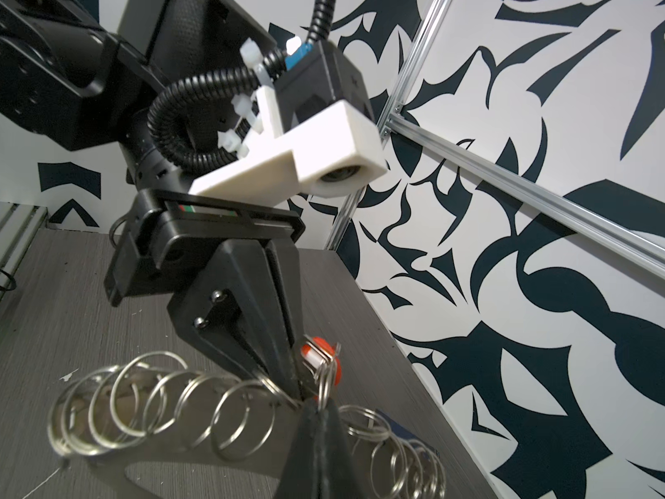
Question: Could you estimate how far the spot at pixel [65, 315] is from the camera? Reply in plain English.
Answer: The camera is 16.2 inches from the spot at pixel [65, 315].

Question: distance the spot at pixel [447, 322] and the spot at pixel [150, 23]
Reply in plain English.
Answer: 25.4 inches

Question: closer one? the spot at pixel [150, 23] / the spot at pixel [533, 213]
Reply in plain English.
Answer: The spot at pixel [150, 23].

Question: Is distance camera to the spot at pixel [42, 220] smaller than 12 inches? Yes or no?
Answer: no

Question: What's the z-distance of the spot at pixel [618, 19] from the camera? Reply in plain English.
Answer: Close to 17.0 inches.

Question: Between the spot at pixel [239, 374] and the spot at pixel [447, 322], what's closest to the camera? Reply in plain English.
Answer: The spot at pixel [239, 374] is the nearer one.

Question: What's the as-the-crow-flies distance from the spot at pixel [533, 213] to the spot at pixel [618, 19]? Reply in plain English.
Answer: About 10.7 inches.

